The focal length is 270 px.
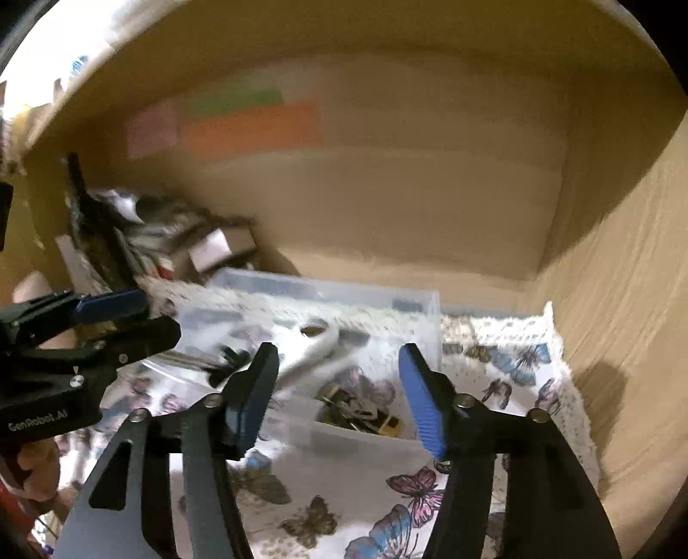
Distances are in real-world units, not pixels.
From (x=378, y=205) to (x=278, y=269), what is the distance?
189mm

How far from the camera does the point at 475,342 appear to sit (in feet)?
0.924

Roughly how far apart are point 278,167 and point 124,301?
0.257 meters

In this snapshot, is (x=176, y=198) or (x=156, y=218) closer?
(x=156, y=218)

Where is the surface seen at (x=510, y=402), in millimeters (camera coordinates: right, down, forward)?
(180, 121, 215)

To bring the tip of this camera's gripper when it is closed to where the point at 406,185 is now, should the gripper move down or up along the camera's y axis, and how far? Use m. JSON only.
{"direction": "up", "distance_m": 0.158}

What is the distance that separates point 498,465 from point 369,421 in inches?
5.21

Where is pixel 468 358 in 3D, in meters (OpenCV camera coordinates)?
(0.148, 0.082, 0.269)

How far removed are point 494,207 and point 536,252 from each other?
0.095 m

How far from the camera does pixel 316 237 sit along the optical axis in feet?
1.217

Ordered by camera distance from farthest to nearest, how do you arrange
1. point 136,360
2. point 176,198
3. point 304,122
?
point 176,198 → point 304,122 → point 136,360

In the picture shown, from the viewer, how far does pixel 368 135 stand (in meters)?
0.274

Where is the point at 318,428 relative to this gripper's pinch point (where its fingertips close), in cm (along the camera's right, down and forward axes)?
(-1.3, 5.5, 2.5)

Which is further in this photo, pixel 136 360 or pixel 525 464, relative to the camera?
pixel 136 360

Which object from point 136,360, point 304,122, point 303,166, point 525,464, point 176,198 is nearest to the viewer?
point 525,464

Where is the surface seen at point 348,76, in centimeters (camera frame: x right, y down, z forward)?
(1.2, -23.9, 23.4)

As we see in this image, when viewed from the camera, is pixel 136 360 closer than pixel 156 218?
Yes

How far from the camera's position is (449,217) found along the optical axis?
0.306m

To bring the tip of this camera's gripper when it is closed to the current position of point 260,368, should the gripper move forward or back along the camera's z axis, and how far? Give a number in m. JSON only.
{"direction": "back", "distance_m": 0.035}

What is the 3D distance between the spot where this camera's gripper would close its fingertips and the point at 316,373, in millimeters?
154

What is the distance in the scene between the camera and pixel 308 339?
264mm

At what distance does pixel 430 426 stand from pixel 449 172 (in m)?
0.287

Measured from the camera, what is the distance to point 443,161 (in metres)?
0.269

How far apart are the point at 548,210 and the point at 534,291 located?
11.9cm

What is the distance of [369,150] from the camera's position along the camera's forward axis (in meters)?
0.284

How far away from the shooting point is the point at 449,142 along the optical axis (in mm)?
253

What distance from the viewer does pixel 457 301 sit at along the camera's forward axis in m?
0.371
